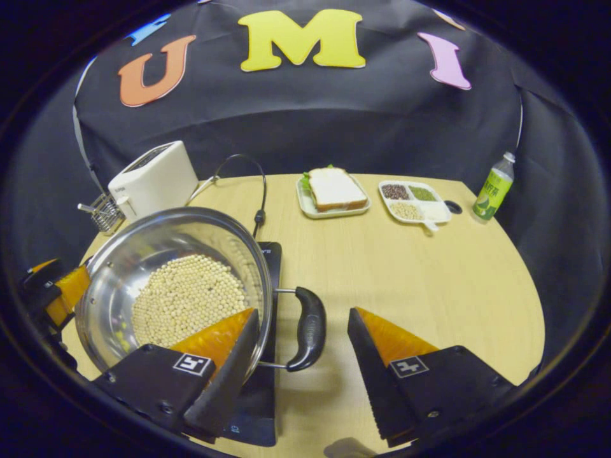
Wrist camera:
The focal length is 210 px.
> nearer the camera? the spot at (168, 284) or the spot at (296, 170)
the spot at (168, 284)
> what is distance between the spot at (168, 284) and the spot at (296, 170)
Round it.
0.54 m
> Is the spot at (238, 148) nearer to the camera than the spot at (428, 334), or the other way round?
the spot at (428, 334)
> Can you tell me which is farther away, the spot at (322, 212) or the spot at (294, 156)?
the spot at (294, 156)
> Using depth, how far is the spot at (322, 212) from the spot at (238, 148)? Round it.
0.38 m
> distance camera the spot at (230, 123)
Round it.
0.50 m
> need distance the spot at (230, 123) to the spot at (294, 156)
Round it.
0.24 m
